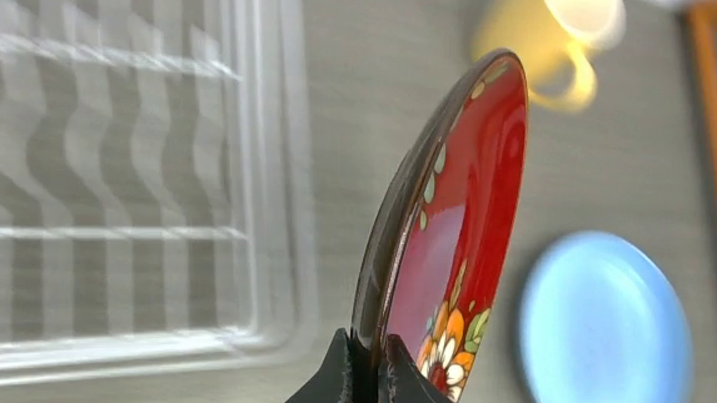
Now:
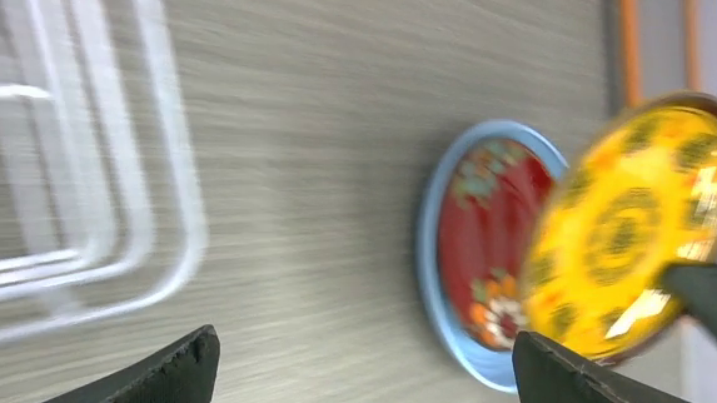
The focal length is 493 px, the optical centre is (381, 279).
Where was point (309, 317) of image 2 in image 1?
hidden
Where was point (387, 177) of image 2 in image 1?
hidden
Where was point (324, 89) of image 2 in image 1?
hidden
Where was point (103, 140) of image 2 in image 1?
[265, 255]
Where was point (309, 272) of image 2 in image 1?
hidden
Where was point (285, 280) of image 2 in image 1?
hidden
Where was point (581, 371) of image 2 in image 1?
on the gripper
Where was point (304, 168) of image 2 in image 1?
hidden
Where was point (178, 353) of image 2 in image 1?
on the gripper
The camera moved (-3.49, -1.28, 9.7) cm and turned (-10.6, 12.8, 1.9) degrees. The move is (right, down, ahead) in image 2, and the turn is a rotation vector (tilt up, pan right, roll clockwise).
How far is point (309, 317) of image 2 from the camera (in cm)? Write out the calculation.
Match in image 1: hidden, so can't triangulate
Estimated depth ≈ 28.4 cm
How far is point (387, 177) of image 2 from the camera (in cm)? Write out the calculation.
Match in image 1: hidden, so can't triangulate
Estimated depth ≈ 31.8 cm
